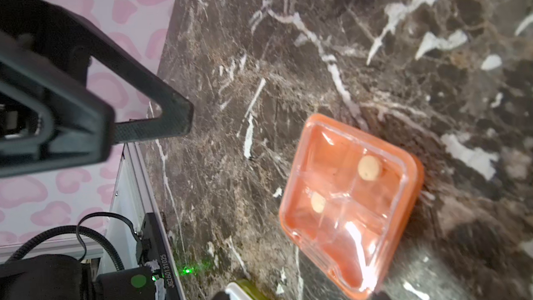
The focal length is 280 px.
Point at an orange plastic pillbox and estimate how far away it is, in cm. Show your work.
Pixel: (356, 180)
Endpoints: (318, 266), (371, 135)
Size in pixels = √((371 - 318)² + (266 - 135)²) = 141 px
Actual size ≈ 6.8 cm
Depth = focal length · actual size / size in pixels = 280 · 6.8 / 141 = 13.5 cm
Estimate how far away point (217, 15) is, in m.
0.29
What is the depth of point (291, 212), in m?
0.17
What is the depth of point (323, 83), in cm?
17.3
